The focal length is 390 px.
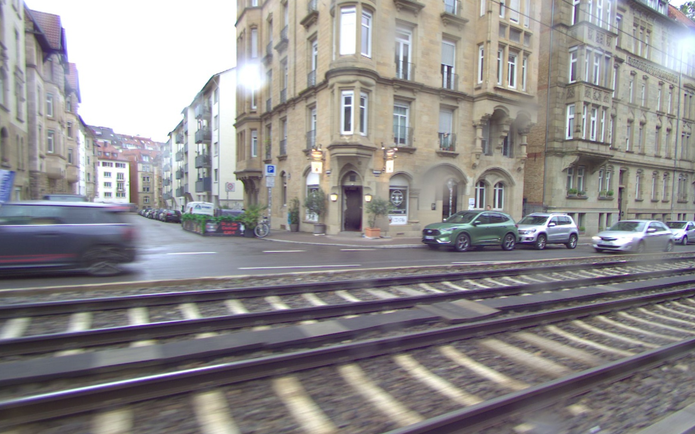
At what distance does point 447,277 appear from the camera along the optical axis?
8.69 m

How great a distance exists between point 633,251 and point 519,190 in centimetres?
1010

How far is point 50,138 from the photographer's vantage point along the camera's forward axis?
38.8 meters

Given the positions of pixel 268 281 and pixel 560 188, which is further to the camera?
pixel 560 188

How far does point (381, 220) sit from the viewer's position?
19154mm

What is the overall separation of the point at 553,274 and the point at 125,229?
32.4ft

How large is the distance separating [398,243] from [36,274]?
12100mm

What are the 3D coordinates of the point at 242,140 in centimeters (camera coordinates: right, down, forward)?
(-794, -551, 2985)

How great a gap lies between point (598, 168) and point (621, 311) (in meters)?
27.2

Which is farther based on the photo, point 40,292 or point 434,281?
point 434,281

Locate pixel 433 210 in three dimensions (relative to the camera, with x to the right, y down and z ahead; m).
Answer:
(4.70, -0.35, 21.24)

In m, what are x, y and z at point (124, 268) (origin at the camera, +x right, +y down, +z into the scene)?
(-4.65, 1.03, 8.28)

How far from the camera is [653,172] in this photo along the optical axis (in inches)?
1299

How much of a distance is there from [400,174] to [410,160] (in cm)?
84

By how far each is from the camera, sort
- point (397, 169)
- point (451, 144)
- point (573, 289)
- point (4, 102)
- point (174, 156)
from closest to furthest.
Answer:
point (573, 289) < point (397, 169) < point (451, 144) < point (4, 102) < point (174, 156)

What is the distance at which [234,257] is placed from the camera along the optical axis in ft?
35.4

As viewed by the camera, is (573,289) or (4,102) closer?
(573,289)

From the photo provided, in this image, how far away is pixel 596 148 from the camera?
26372 mm

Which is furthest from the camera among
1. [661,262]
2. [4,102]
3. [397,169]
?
[4,102]

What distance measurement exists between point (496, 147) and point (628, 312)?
17803mm

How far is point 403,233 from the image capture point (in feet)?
65.1

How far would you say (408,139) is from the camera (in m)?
19.8

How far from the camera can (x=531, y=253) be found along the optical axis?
14.1 metres
